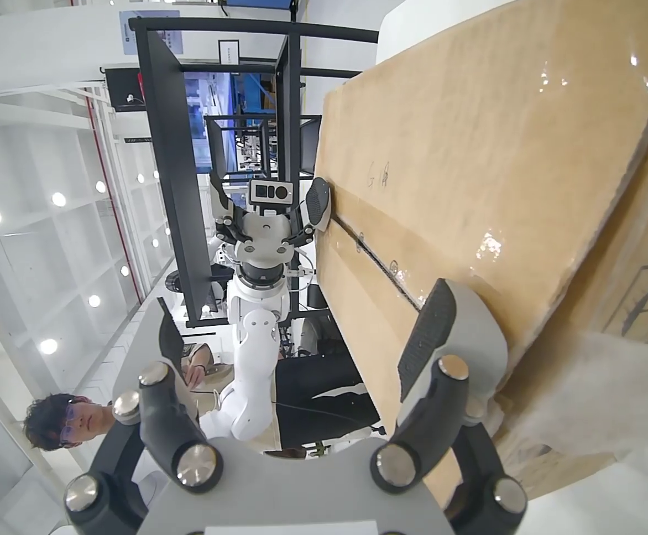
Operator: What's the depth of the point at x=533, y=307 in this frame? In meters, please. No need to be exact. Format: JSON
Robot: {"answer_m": 0.08}
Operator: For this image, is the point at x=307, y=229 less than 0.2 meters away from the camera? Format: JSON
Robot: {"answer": false}
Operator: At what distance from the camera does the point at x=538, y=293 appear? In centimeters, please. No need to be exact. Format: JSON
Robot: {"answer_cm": 8}
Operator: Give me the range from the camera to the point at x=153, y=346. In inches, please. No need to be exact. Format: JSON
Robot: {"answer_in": 3}
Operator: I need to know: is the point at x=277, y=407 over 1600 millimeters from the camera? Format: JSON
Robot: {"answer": false}
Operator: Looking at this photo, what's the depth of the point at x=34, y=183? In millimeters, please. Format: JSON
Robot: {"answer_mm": 3202}
